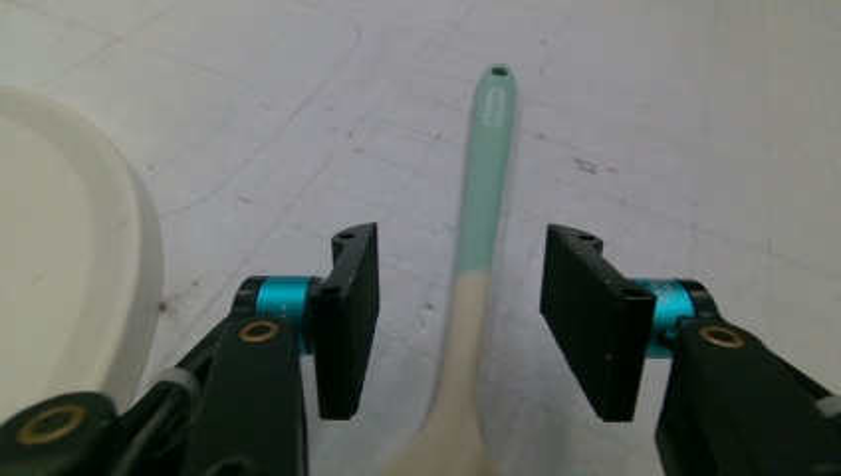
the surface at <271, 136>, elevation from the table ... 0.00m
